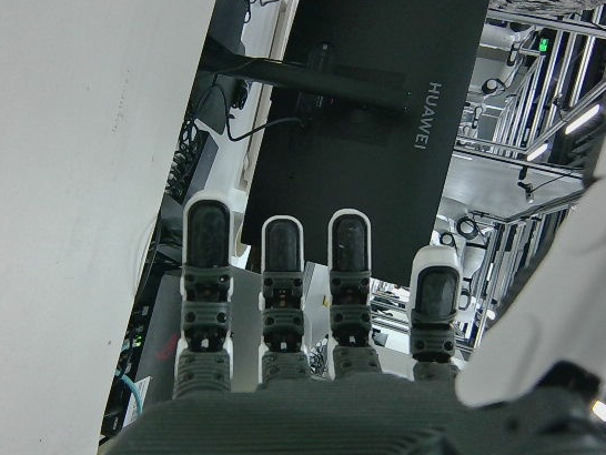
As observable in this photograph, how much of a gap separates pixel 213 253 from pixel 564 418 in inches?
5.26

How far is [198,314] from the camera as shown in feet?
0.59

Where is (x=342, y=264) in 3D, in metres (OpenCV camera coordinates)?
(0.016, 0.015, 0.205)

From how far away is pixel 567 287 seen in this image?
7.1 cm

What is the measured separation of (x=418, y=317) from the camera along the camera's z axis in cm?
19.3

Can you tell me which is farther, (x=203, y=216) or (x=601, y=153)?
(x=203, y=216)

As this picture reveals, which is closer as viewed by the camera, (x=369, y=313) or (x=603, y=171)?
(x=603, y=171)

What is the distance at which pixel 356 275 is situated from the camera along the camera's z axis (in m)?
0.20

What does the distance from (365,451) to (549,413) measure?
0.086 ft

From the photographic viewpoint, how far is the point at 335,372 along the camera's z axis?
0.649 ft

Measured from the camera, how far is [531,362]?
0.07m

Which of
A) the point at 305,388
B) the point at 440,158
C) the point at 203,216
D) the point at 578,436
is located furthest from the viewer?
the point at 440,158

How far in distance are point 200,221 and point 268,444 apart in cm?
11.1

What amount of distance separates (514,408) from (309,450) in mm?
30

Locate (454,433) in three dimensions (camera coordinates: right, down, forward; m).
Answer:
(0.022, 0.030, 0.075)

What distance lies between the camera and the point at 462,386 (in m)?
0.08

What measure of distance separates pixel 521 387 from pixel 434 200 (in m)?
0.56

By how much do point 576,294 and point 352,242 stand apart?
0.457ft

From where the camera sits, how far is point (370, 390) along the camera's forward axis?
0.09m

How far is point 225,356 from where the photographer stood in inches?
6.92

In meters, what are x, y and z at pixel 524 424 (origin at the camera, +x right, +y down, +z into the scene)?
(0.029, 0.026, 0.067)

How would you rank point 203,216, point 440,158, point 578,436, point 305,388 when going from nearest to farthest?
1. point 578,436
2. point 305,388
3. point 203,216
4. point 440,158
